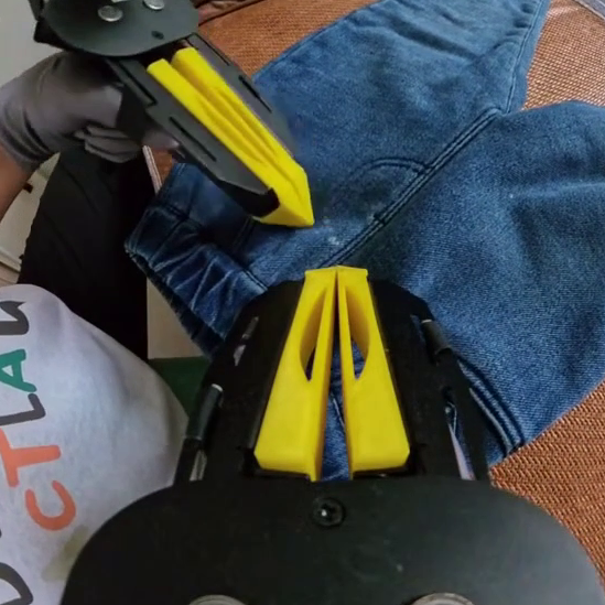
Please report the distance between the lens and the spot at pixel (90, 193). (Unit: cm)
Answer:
37.8cm
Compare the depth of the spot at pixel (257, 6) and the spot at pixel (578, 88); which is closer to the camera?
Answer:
The spot at pixel (578, 88)
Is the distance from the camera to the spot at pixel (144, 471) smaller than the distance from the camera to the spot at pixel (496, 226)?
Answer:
No
